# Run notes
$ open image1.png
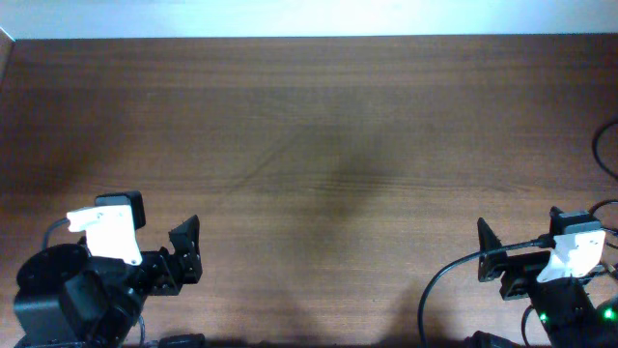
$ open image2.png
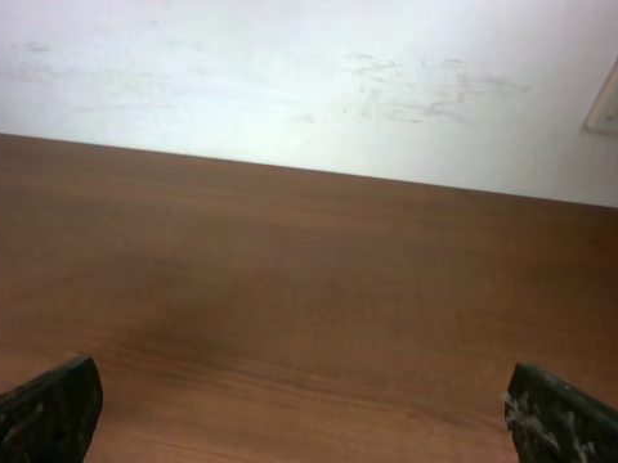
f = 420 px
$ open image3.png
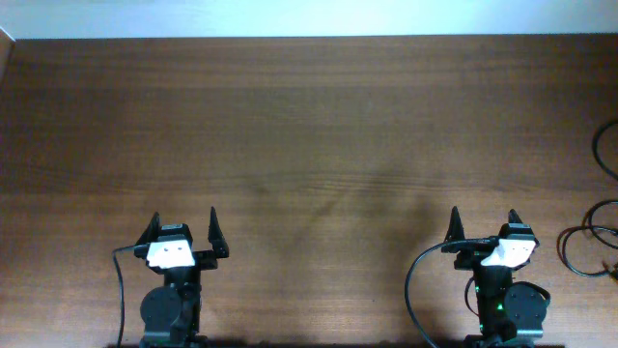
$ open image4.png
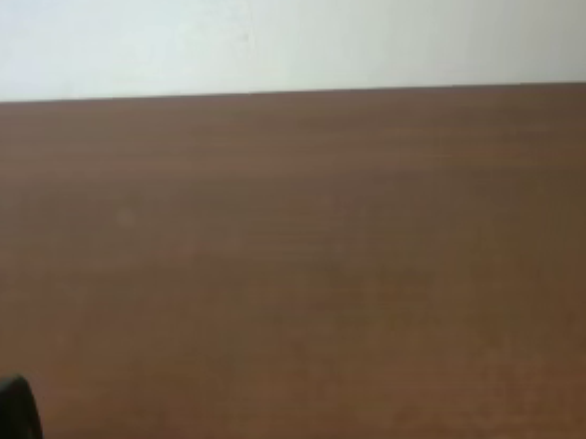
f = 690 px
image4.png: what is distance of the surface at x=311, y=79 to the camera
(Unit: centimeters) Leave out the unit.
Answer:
62.1
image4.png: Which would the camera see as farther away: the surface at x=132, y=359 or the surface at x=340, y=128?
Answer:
surface at x=340, y=128
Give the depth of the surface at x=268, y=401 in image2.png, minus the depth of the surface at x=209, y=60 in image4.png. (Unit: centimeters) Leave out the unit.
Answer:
-18.4
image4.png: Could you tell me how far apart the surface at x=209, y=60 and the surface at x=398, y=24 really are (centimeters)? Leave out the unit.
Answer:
17.1
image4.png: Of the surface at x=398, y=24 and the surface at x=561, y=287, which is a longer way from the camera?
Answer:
surface at x=398, y=24
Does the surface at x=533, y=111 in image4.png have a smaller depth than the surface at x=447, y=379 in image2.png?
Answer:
nope
